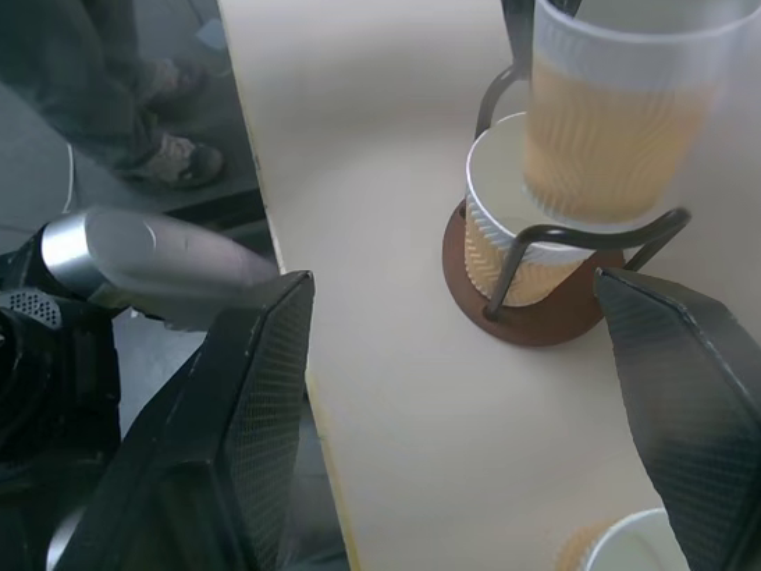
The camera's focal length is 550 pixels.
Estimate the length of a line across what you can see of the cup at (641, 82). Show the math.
True span ≈ 6.1 cm
Edge pixels: (535, 28), (707, 116)
Apparent span = √((707 - 535)² + (116 - 28)²) = 193 px
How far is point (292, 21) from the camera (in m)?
0.41
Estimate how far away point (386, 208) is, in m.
0.34
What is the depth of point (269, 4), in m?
0.41
